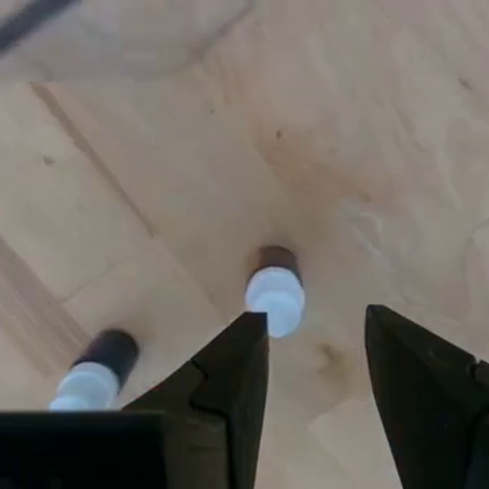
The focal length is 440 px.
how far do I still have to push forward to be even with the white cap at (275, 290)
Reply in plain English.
For the fingertips to be even with the white cap at (275, 290), the arm must advance 3 cm.
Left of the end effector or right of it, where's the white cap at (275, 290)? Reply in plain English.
To line up with the white cap at (275, 290), the gripper must shift left.
